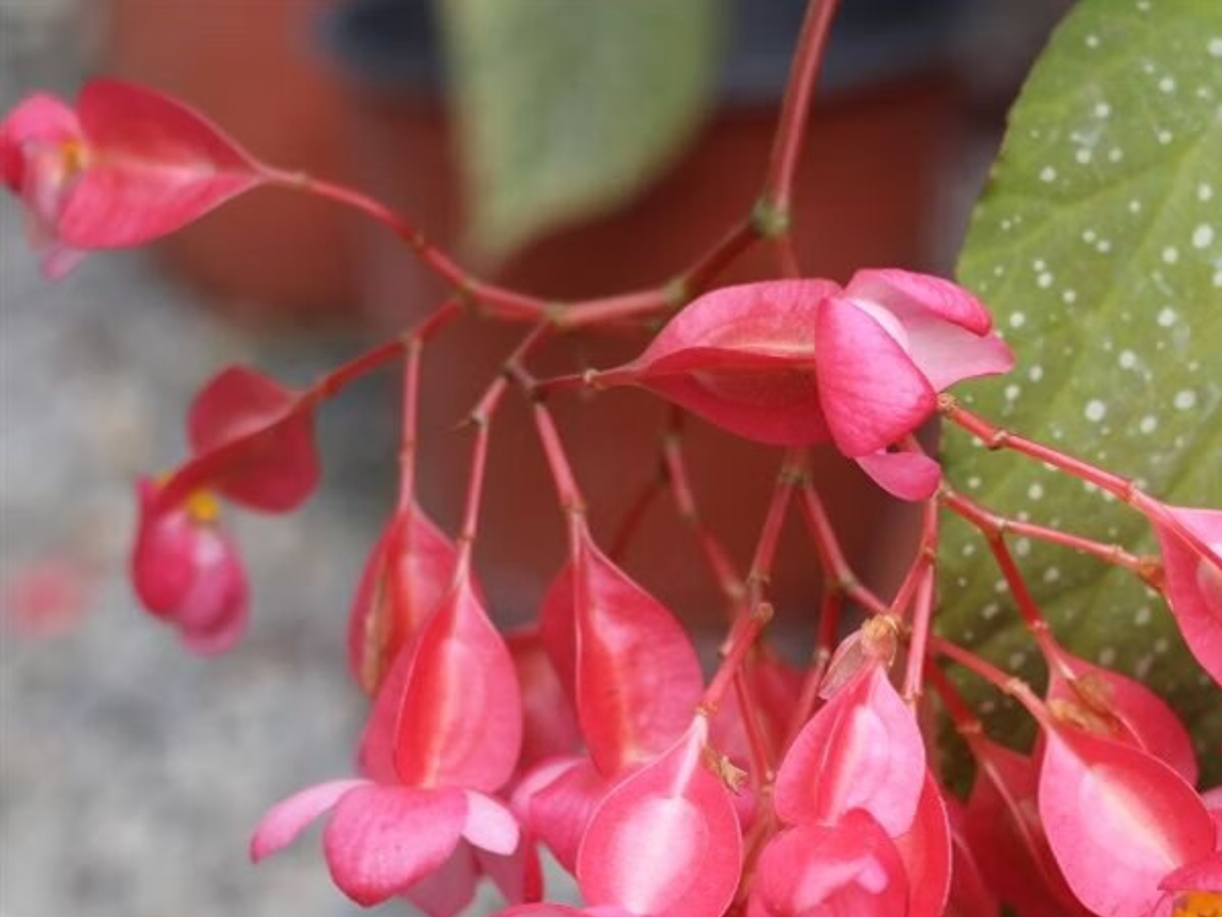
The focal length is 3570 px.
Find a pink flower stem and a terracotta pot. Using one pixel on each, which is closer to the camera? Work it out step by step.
Pink flower stem: pixel (420, 249), depth ≈ 38.1 cm
Terracotta pot: pixel (630, 259), depth ≈ 78.4 cm
Compare the depths: 38.1 < 78.4
Answer: pink flower stem
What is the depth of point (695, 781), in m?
0.34
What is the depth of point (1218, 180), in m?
0.38
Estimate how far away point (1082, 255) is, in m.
0.38
